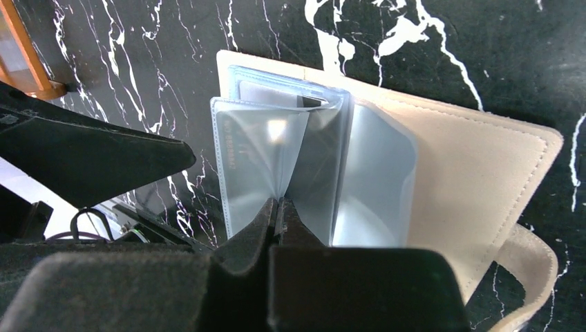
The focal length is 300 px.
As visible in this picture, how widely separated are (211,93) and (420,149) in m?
0.14

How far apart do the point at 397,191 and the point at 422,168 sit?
1.7cm

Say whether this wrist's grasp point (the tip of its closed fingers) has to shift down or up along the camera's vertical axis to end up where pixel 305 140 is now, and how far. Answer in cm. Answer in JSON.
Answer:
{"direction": "up", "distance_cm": 3.1}

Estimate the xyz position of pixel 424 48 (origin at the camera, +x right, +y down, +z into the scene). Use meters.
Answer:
(0.048, -0.044, 0.109)

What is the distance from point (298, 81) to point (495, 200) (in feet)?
0.33

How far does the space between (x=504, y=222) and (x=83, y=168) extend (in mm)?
193

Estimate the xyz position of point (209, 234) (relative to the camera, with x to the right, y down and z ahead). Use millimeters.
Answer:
(-83, 65, 296)

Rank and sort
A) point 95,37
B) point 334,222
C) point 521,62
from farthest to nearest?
point 95,37 > point 334,222 > point 521,62

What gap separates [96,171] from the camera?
6.02 inches

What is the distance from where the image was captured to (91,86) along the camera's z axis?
30.9 centimetres

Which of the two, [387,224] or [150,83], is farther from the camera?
[150,83]

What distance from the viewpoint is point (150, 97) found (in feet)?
0.81

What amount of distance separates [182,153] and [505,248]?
158 millimetres

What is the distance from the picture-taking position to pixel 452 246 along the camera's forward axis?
13.6 cm

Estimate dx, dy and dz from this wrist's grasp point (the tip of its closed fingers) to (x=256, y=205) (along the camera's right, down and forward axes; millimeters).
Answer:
(-12, 1, 10)

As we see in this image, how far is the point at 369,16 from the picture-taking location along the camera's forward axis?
0.381 feet

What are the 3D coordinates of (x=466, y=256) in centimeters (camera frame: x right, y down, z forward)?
(7.8, 3.9, 13.4)

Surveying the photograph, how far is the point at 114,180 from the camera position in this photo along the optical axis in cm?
15.9

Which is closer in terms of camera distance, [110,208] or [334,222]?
[334,222]

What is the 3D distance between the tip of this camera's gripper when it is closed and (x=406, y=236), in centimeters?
6.7

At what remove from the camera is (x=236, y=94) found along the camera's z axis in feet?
0.59

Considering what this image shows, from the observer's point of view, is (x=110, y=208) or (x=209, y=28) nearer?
(x=209, y=28)

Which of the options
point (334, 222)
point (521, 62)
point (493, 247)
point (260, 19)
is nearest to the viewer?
point (521, 62)

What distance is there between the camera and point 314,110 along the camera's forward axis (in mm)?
136

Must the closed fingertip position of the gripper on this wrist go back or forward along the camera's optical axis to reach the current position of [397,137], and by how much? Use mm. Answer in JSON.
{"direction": "back", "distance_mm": 20}

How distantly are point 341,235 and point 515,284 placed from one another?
82 millimetres

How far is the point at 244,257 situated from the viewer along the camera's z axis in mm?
76
